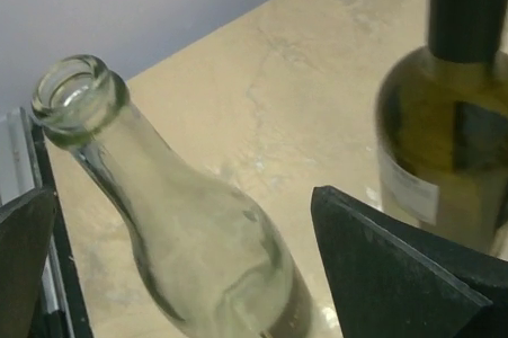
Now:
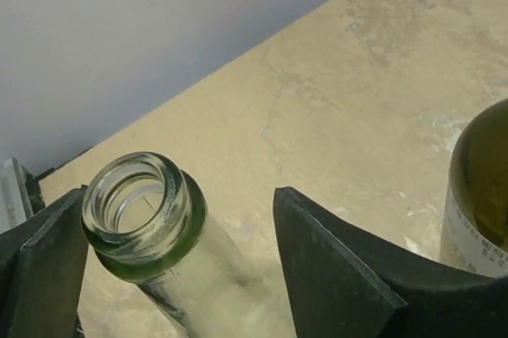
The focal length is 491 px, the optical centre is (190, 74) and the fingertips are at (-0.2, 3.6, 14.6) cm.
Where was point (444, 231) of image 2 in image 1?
[380, 171]
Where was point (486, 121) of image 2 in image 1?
[398, 65]
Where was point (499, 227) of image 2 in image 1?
[410, 156]
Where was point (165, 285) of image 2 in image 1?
[95, 156]
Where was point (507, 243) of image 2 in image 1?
[420, 171]
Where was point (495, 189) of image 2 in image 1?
[403, 123]
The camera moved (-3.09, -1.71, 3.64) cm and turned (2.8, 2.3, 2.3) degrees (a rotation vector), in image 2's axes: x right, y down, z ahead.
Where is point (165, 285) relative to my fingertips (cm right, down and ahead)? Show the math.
Same point in image 1: (95, 156)
Lens distortion: small
Corrected for the turn = (95, 156) rotated by (-2.8, -2.3, -2.3) degrees = (77, 186)
Shift in y = 186 − 285 = -99 px
Pixels from centre = 186 − 74 = 112 px
Depth = (focal length × move down − pixels from centre × move ahead) ÷ shift = (491 × (-1.71) − 112 × 3.64) ÷ (-99) = (-839.61 − 407.68) ÷ (-99) = -1247.29 ÷ (-99) = 12.6 cm
Right of the camera = (x − centre x) × depth ÷ focal length = (165 − 190) × 12.6 ÷ 491 = -0.6 cm
Down from the camera = (y − centre y) × depth ÷ focal length = (285 − 74) × 12.6 ÷ 491 = 5.4 cm
Offset = (right, down, depth) − fingertips = (-0.6, 5.4, 12.6) − (-0.2, 3.6, 14.6) = (-0.4, 1.8, -2.0) cm
Between the fingers? maybe
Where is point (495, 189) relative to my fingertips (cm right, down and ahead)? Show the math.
Same point in image 1: (403, 123)
Lens distortion: small
Corrected for the turn = (403, 123) rotated by (-2.8, -2.3, -2.3) degrees = (383, 138)
Shift in x = 383 − 495 = -112 px
Pixels from centre = 383 − 190 = 193 px
Depth = (focal length × move right − pixels from centre × move ahead) ÷ shift = (491 × (-3.09) − 193 × 3.64) ÷ (-112) = (-1517.19 − 702.52) ÷ (-112) = -2219.71 ÷ (-112) = 19.8 cm
Right of the camera ≈ 12.5 cm
Down from the camera ≈ 4.7 cm
Offset = (right, down, depth) − fingertips = (12.5, 4.7, 19.8) − (-0.2, 3.6, 14.6) = (12.7, 1.1, 5.2) cm
Between the fingers? no
